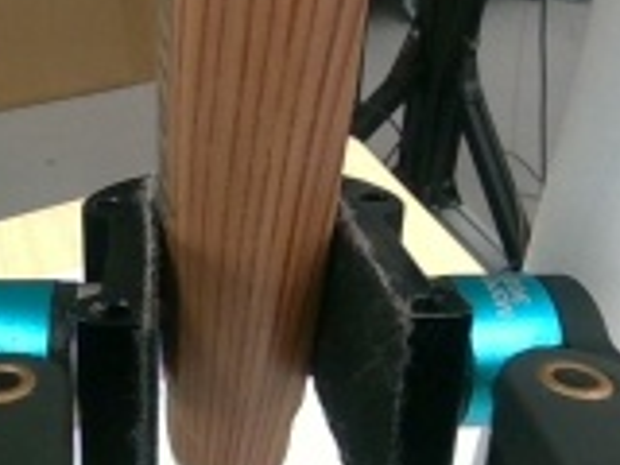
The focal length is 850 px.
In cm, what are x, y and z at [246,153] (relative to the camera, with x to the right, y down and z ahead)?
(-0.6, -0.8, 8.1)

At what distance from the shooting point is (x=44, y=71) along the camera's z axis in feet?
6.14

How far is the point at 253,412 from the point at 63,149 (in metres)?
1.76

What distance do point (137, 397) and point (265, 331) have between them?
2.2cm

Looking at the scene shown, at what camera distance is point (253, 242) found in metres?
0.09

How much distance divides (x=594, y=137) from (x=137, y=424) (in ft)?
0.19

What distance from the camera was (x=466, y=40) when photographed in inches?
57.35

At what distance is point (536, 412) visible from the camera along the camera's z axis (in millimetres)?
67

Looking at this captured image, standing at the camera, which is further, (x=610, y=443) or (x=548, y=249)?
(x=548, y=249)

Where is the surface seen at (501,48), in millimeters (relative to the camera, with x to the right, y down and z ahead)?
(463, -461, 2221)

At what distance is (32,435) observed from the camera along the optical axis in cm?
5.8

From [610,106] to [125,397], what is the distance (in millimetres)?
58

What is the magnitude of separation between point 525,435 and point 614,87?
42 mm

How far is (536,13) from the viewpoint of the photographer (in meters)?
2.37

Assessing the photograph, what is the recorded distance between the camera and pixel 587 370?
73 mm

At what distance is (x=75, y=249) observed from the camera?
0.61 metres

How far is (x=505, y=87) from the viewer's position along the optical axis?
208.3 centimetres

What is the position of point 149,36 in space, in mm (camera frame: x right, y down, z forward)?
(-377, -457, 1930)

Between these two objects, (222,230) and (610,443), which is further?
(222,230)
